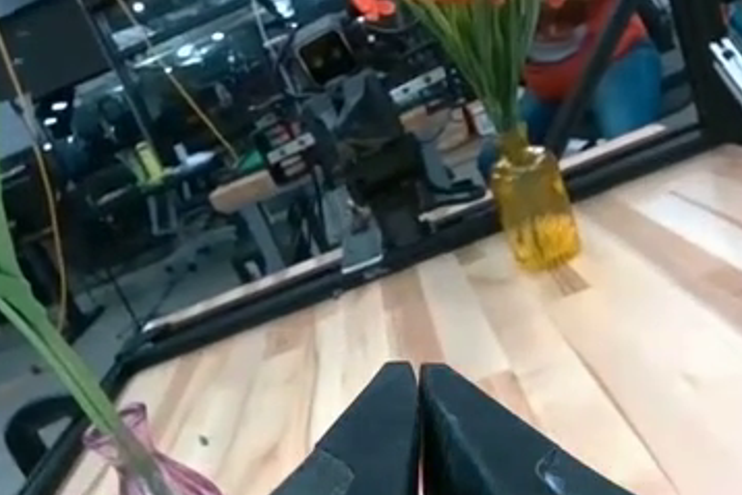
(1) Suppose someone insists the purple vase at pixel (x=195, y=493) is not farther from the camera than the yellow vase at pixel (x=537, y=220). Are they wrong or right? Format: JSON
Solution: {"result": "right"}
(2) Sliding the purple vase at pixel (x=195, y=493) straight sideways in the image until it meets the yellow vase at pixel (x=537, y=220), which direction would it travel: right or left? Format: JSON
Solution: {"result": "right"}
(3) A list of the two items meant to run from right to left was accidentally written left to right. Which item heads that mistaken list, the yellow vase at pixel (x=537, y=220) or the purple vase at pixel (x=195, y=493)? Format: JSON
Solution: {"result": "the purple vase"}
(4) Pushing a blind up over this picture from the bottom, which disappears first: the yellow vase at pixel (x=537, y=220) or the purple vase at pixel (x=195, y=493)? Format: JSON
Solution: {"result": "the purple vase"}
